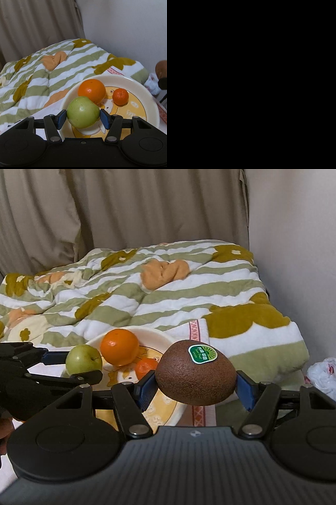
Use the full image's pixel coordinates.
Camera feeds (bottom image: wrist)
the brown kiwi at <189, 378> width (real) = 5 cm
